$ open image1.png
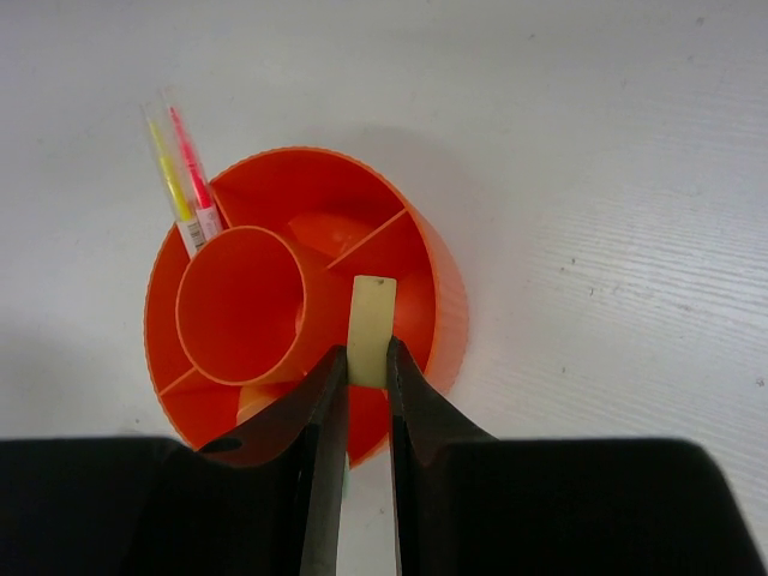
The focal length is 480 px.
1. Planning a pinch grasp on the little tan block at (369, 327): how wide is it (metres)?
approximately 0.013 m
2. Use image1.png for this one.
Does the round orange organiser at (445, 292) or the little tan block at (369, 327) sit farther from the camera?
the round orange organiser
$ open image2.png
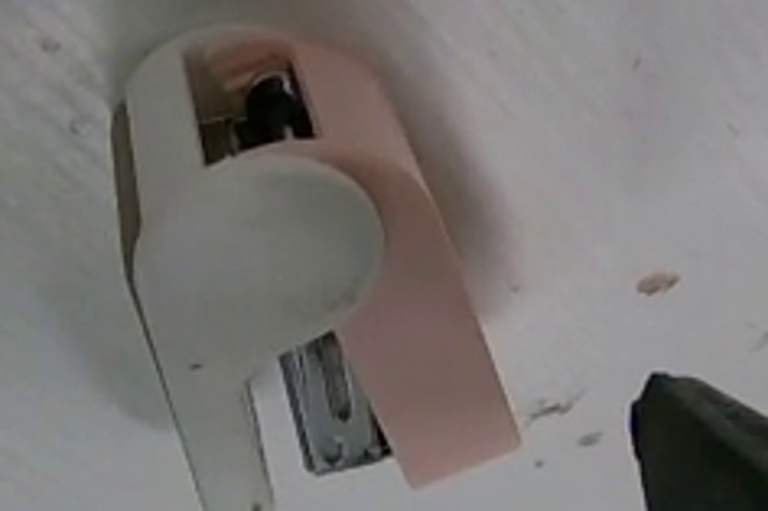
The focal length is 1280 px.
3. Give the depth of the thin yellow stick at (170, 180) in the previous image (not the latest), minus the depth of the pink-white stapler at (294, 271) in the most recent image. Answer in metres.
0.085 m
